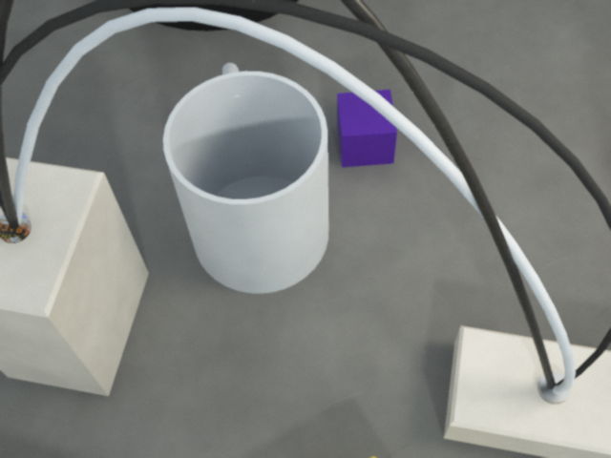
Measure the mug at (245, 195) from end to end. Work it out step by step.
True size ≈ 13.9 cm
Endpoints: (243, 71), (248, 292)
Apparent size = √((248 - 243)² + (292 - 71)²) = 221 px
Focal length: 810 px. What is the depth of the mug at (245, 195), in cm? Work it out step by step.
Depth = focal length · true size / apparent size = 810 · 13.9 / 221 = 50.9 cm
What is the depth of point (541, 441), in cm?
43.7
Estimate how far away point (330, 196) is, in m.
0.553
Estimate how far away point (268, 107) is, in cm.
49.0
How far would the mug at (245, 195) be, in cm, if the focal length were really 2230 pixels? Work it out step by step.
Depth = focal length · true size / apparent size = 2230 · 13.9 / 221 = 140.3 cm
